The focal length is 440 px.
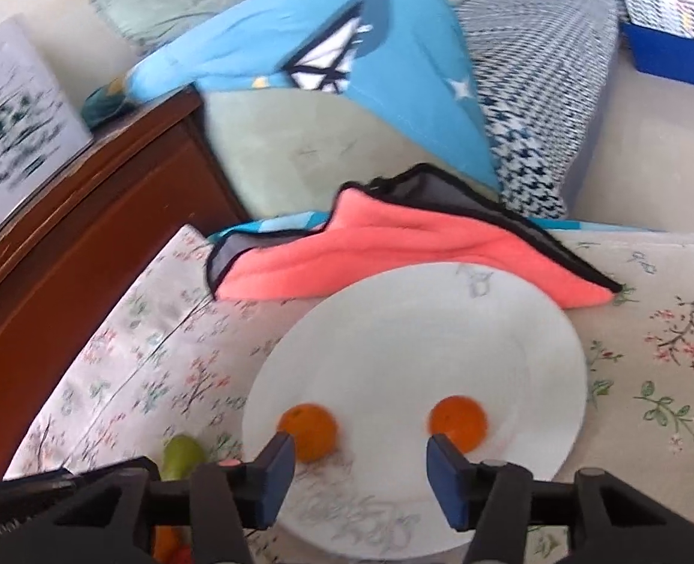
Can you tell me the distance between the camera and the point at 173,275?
45.0 centimetres

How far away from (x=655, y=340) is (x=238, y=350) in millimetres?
304

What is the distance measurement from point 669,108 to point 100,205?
58.56 inches

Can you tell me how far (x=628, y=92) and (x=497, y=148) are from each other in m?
1.248

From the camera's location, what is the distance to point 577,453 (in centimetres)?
19.2

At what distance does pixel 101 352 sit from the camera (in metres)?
0.387

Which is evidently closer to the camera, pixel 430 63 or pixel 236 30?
pixel 430 63

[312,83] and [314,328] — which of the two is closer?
[314,328]

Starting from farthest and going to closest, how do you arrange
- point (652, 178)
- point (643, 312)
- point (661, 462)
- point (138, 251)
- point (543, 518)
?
point (652, 178) → point (138, 251) → point (643, 312) → point (661, 462) → point (543, 518)

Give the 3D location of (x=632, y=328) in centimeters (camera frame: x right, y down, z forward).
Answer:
(17.5, 2.4, 23.4)

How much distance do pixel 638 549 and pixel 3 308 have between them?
1.509ft

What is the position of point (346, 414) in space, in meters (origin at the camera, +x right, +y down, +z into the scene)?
(-0.001, 0.079, 0.260)

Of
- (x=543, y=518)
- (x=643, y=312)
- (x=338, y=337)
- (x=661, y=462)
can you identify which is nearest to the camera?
(x=543, y=518)

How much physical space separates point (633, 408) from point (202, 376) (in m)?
0.308

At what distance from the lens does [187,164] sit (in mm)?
488

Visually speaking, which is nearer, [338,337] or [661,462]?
[661,462]

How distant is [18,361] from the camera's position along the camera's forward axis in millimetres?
342

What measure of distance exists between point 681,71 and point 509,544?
5.837ft

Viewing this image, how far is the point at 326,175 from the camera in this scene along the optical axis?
0.457 meters

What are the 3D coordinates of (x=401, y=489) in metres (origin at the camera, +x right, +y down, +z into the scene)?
(0.028, 0.104, 0.208)

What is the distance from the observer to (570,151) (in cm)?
65.8

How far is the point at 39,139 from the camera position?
1.267 feet

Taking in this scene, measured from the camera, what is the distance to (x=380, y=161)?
1.333 ft
